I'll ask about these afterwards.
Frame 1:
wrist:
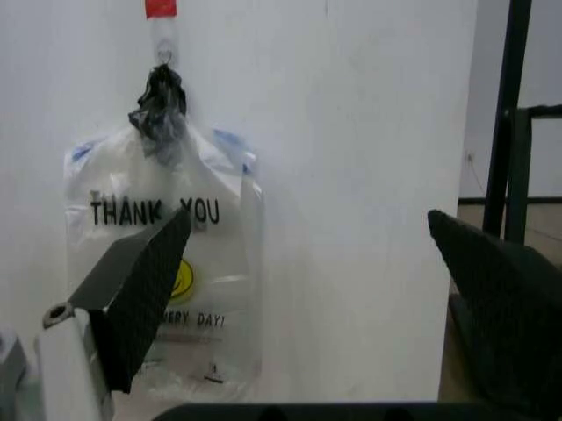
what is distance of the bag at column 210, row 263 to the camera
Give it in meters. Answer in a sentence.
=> The camera sees the bag at column 210, row 263 at a depth of 0.490 m.
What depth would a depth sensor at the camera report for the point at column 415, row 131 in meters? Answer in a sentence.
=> The distance between the camera and the point at column 415, row 131 comes out to 0.495 m.
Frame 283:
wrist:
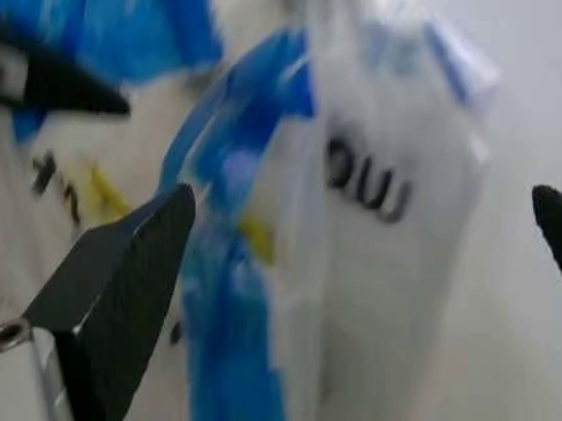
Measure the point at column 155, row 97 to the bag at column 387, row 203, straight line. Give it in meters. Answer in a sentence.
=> The 3D distance between the point at column 155, row 97 and the bag at column 387, row 203 comes to 0.231 m.
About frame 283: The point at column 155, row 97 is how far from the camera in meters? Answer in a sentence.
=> The point at column 155, row 97 is at a depth of 0.410 m.
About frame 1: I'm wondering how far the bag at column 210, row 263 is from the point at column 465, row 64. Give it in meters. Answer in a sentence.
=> Taking depth into account, the point at column 465, row 64 and the bag at column 210, row 263 are 0.503 m apart.
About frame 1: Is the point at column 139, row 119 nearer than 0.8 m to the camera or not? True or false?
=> True
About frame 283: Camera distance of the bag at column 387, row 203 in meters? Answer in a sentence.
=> The bag at column 387, row 203 is at a depth of 0.321 m.
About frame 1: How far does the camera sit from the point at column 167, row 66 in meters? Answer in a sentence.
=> The camera is separated from the point at column 167, row 66 by 0.461 m.
